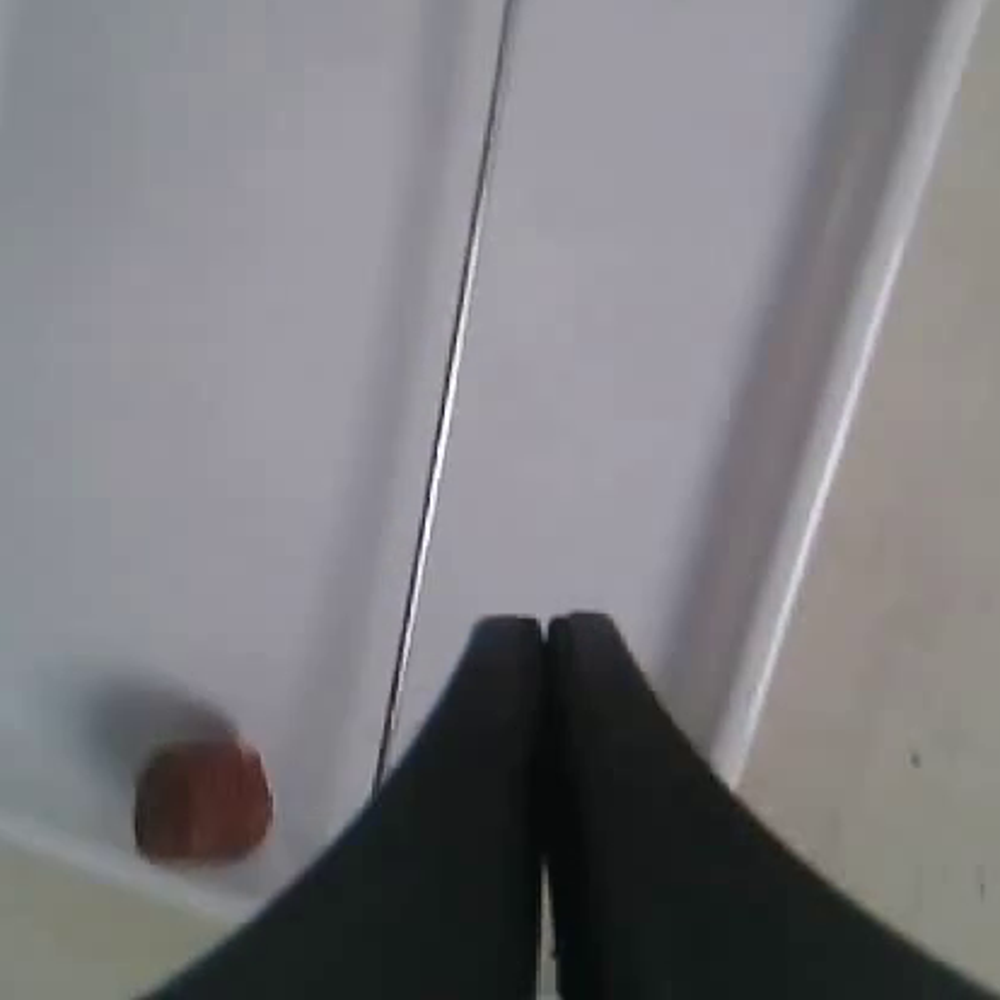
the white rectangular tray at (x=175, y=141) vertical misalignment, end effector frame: Up 3.6 cm
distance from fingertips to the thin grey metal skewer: 11.6 cm
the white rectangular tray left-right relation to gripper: Left
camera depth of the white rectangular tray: 22.5 cm
